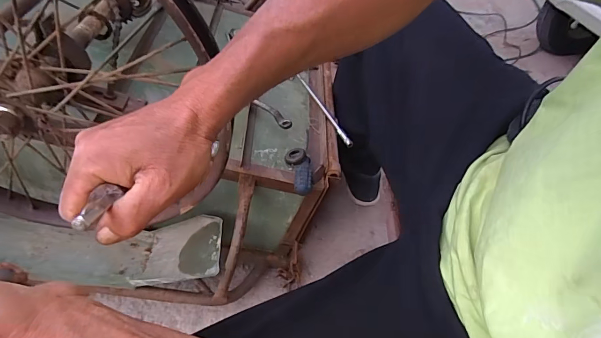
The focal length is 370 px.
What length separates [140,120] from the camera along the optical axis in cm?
26.2

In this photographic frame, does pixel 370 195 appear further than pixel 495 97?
Yes

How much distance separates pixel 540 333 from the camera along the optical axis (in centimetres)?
22.9

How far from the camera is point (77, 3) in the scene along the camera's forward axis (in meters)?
0.839

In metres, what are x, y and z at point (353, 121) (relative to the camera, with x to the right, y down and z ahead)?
(0.121, -0.109, 0.851)

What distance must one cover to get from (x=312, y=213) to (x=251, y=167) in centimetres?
16.3

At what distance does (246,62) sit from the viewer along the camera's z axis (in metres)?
0.271

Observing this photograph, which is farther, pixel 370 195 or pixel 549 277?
pixel 370 195

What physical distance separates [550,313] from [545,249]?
39mm

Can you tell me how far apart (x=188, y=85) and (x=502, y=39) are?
192.6 cm

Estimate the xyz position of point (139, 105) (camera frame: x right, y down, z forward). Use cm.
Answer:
(-26.0, -10.3, 60.0)

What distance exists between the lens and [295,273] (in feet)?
2.682

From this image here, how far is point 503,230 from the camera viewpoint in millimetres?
270

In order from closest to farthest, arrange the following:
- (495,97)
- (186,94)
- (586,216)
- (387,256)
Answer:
1. (586,216)
2. (186,94)
3. (387,256)
4. (495,97)

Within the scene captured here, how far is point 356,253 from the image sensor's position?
90.8 centimetres

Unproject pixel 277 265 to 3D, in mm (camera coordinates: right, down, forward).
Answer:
(-52, 219, 848)

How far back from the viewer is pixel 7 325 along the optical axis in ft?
0.658

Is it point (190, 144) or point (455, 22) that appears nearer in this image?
point (190, 144)

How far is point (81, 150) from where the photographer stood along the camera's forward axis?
9.54 inches

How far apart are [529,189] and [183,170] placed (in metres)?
0.238

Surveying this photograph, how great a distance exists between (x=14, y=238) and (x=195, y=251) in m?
0.337

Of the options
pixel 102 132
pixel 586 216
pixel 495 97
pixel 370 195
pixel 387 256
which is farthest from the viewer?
pixel 370 195

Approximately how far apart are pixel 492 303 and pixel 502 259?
3.2 centimetres
